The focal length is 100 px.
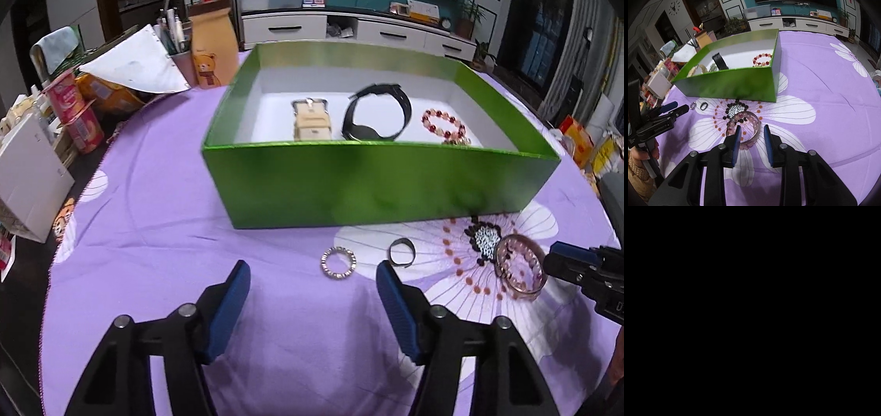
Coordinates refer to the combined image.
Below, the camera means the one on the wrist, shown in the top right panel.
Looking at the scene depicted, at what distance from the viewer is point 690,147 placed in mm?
157

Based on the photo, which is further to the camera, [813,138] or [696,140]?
[696,140]

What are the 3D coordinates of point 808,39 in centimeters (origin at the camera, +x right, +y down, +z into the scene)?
(22.6, -26.2, 29.1)

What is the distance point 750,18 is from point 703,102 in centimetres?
181.2

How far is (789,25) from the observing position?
1.251 metres

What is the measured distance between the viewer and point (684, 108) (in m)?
0.176

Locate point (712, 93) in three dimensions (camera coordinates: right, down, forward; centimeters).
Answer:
(-8.8, -2.1, 19.7)

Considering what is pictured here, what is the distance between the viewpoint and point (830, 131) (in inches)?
4.40

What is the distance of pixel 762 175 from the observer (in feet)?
0.349

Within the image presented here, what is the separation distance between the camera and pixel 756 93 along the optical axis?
6.27 inches

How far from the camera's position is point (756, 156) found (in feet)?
0.411

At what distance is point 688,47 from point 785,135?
61.7 centimetres

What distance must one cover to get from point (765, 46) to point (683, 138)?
34.7 centimetres

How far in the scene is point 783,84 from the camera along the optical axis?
0.187 metres

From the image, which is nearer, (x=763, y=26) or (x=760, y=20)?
(x=760, y=20)

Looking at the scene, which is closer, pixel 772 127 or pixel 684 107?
pixel 772 127

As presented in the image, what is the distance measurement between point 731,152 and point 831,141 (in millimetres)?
141
